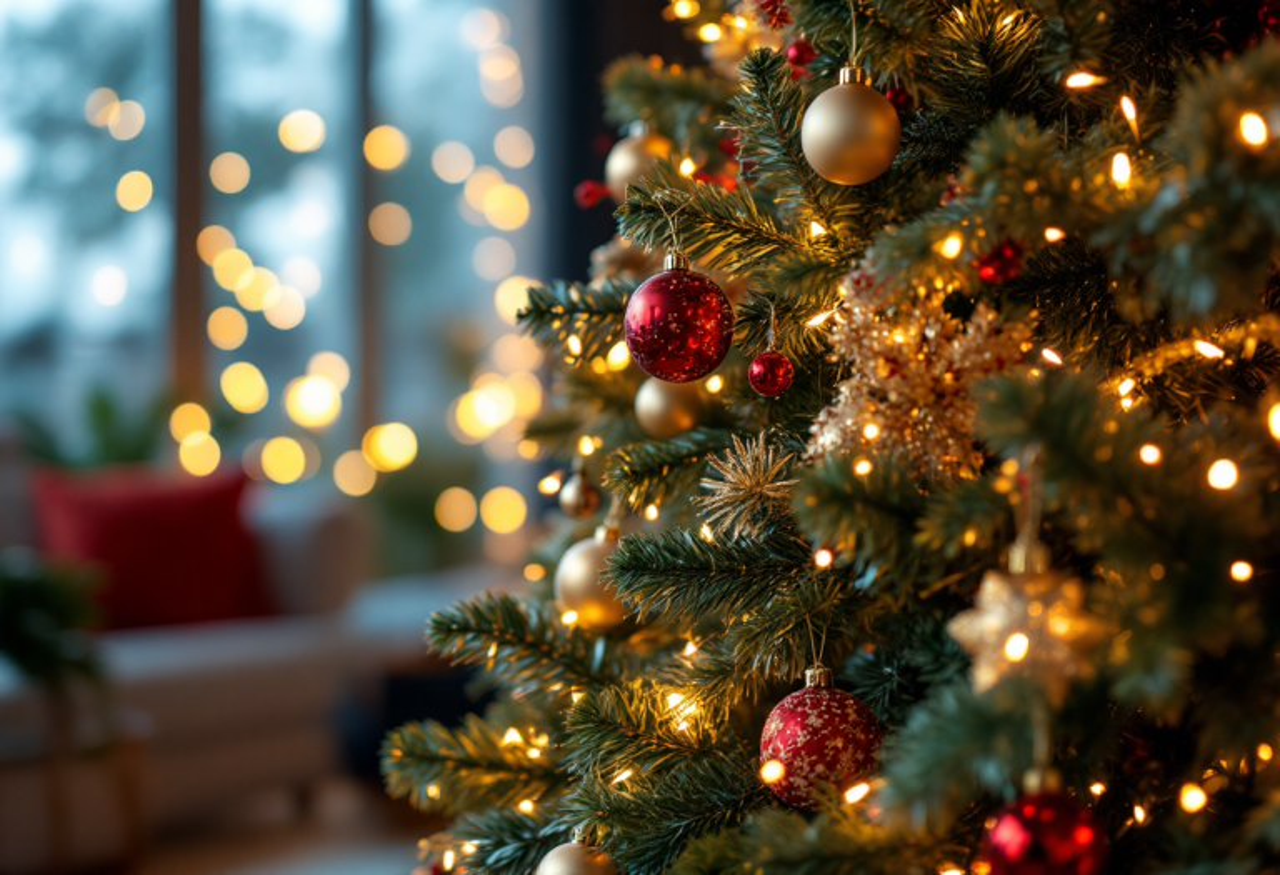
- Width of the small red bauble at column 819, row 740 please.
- 0.069 meters
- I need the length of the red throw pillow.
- 0.425 meters
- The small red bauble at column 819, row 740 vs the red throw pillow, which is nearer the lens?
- the small red bauble
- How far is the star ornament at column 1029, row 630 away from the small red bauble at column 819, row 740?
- 0.186 meters
